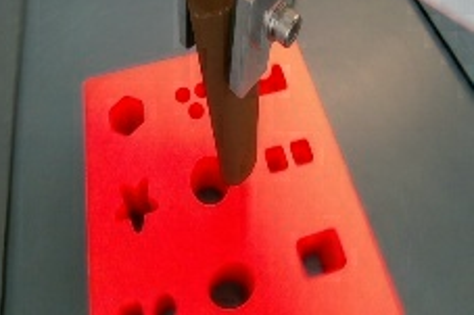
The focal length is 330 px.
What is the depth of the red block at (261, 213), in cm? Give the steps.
Physical size ≈ 23.1 cm
Edges: (87, 226), (360, 206)
Size in the image = √((360 - 87)² + (226 - 206)²) = 274 px
Depth = focal length × physical size / size in the image = 330 × 23.1 / 274 = 27.8 cm
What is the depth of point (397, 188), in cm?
33.7
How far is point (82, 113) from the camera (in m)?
0.379
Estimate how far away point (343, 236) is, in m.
0.267
